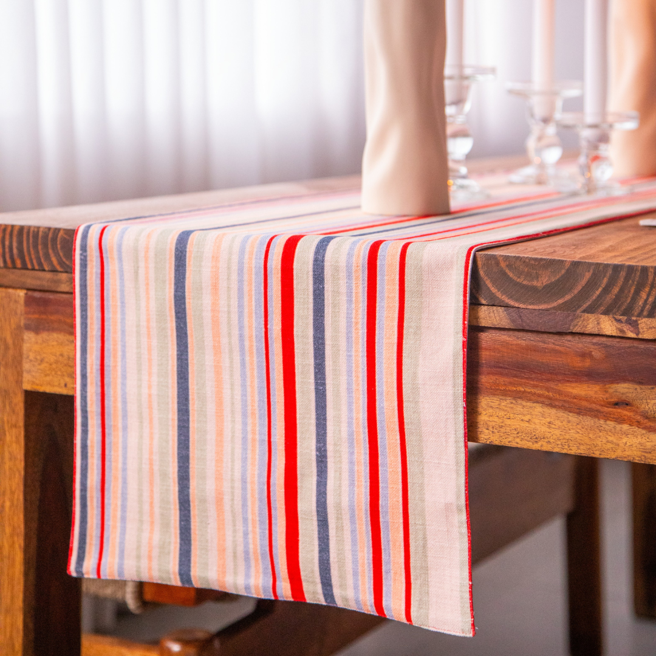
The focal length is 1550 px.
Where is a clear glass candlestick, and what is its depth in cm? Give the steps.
Pixel: (460, 127)
Endpoints: (461, 65), (461, 199)
Size in the image = 199 - 65 = 134 px
Actual size ~ 13.5 cm
Distance = focal length * actual size / size in the image = 1550 * 13.5 / 134 = 156.2 cm
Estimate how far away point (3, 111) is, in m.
1.99
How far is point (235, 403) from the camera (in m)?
1.22
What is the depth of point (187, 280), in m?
1.23
